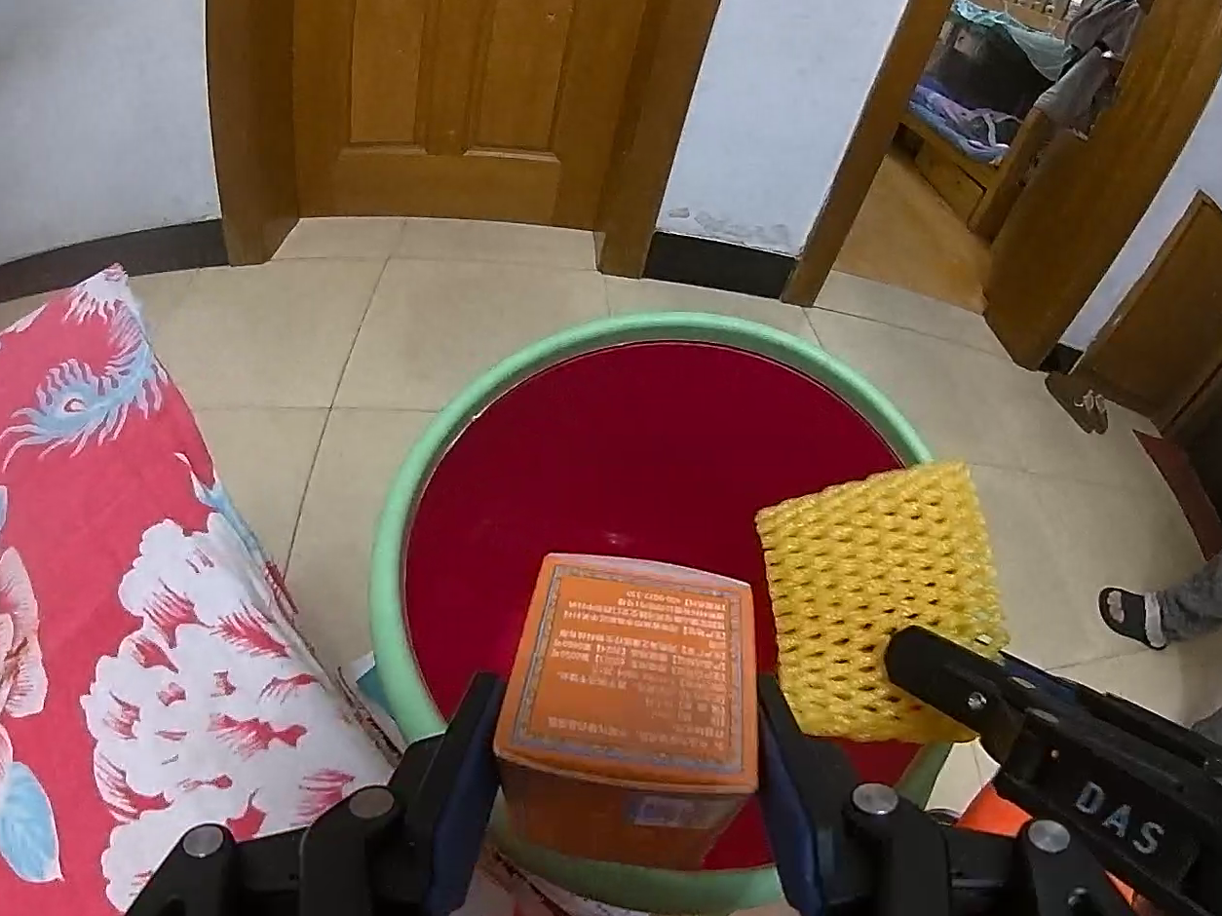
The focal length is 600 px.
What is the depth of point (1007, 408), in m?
1.381
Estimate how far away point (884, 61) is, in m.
0.839
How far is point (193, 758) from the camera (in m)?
0.119
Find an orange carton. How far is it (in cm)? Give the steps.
Location: (625, 744)
Edge pixels: (506, 694), (755, 728)
Size in pixels = √((755 − 506)² + (728 − 694)²) = 251 px
Real size ≈ 4.4 cm
Distance = focal length × real size / size in pixels = 600 × 4.4 / 251 = 10.5 cm
